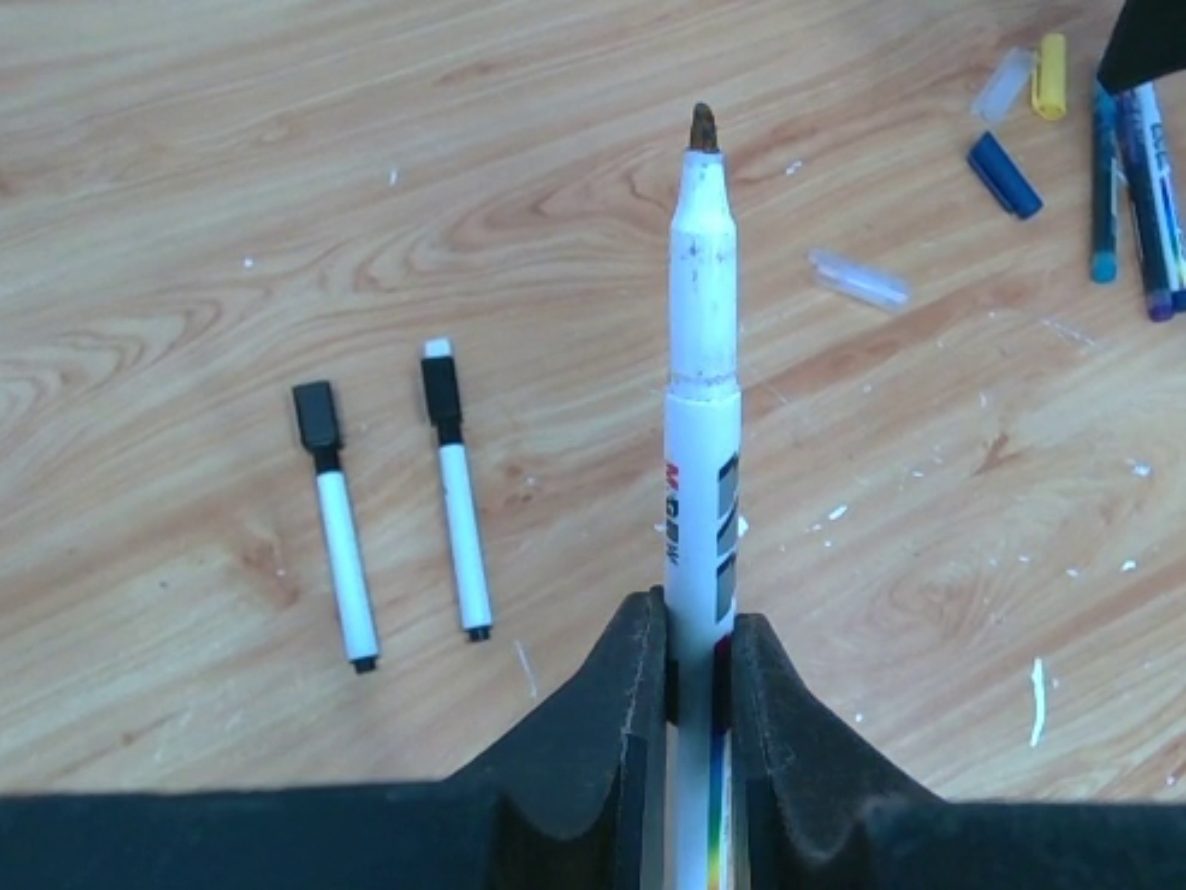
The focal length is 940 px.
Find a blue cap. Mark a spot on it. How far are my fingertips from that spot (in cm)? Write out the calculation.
Where the fingertips would meet: at (700, 621), depth: about 14.9 cm
Blue cap: at (992, 164), depth: about 41.1 cm
Forward = object depth - fingertip depth = 41.1 - 14.9 = 26.2 cm
Right of the fingertips: about 12.7 cm
Down from the fingertips: about -16.8 cm
Straight-line distance = sqrt(forward^2 + right^2 + down^2) = sqrt(26.2^2 + 12.7^2 + (-16.8)^2) = 33.6 cm
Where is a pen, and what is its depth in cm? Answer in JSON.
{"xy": [703, 405], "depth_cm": 11.8}
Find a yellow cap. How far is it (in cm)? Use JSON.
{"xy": [1052, 51], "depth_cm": 43.7}
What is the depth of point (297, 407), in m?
0.33
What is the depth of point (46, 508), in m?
0.32
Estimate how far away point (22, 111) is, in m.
0.35
